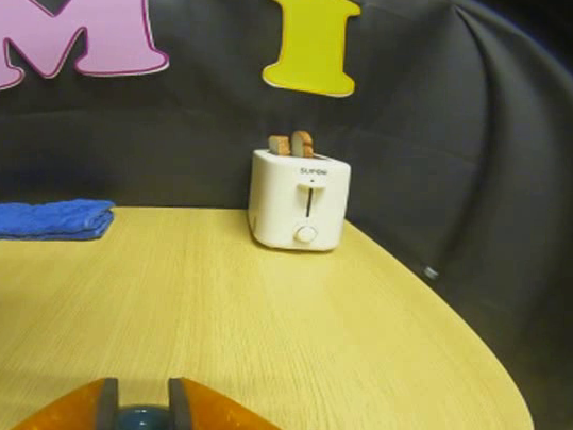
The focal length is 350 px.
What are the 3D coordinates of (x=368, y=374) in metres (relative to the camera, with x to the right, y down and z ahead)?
(0.088, 0.152, 0.290)

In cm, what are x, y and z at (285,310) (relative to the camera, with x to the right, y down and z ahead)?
(0.2, 11.5, 37.6)

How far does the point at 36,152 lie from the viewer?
1.778 ft

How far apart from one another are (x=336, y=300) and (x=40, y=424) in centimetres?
38.0

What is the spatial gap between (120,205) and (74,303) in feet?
1.299

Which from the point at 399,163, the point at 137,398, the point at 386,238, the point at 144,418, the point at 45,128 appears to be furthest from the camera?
the point at 386,238

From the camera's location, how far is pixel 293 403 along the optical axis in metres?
0.235

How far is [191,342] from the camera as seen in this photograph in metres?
0.287

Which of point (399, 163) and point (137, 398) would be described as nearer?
point (137, 398)

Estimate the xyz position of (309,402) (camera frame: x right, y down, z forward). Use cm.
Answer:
(3.1, 15.7, 24.0)

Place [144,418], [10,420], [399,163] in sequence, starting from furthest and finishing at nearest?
[399,163]
[10,420]
[144,418]

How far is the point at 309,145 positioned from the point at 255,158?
109 mm

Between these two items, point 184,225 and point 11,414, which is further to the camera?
point 184,225

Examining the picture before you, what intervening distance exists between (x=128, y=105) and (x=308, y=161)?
33.0 centimetres

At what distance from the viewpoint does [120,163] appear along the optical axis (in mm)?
613

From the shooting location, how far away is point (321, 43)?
0.581 metres

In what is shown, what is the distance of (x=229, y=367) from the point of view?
0.867 ft

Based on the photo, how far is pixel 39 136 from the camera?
530 millimetres

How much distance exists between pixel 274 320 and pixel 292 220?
0.700 ft

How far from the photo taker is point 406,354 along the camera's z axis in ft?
1.082

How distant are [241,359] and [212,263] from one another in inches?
8.43

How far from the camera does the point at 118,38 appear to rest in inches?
19.08

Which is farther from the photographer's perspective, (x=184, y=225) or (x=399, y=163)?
(x=399, y=163)
